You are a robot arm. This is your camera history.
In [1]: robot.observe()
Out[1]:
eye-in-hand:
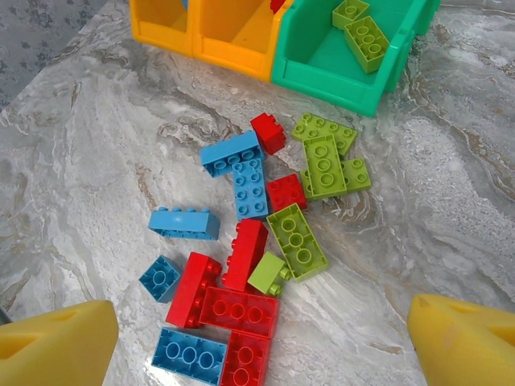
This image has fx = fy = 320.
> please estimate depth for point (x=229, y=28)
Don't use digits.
Forty-two centimetres.
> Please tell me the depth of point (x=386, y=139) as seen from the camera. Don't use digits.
Thirty-two centimetres.
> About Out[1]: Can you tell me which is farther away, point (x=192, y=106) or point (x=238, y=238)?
Point (x=192, y=106).
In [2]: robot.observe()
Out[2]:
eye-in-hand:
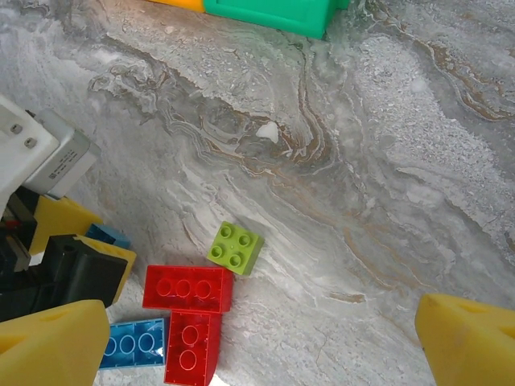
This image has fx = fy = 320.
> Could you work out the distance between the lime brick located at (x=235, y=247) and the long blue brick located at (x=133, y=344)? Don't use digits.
Ten centimetres.
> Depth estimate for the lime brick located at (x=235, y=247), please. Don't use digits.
Twenty-three centimetres.
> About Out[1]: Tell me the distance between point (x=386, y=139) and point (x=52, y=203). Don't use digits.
Forty-one centimetres.
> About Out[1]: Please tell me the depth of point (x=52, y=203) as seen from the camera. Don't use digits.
Forty centimetres.
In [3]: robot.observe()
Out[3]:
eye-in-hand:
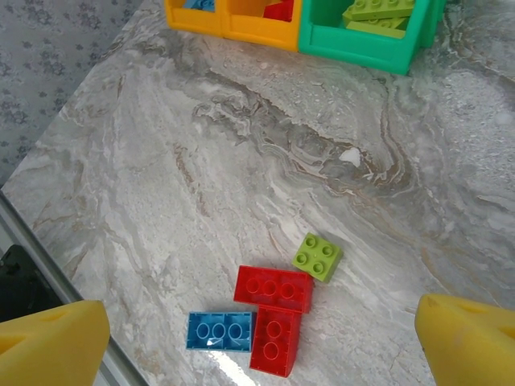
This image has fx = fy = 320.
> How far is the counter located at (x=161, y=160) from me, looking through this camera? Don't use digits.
Forty-one centimetres.
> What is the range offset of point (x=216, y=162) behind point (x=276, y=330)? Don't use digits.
Twelve centimetres.
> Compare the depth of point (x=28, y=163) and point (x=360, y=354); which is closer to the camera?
Point (x=360, y=354).
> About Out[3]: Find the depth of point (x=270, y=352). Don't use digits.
Twenty-five centimetres.
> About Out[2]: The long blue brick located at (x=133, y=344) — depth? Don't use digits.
Twenty-three centimetres.
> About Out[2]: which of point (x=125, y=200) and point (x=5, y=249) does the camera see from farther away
Point (x=125, y=200).
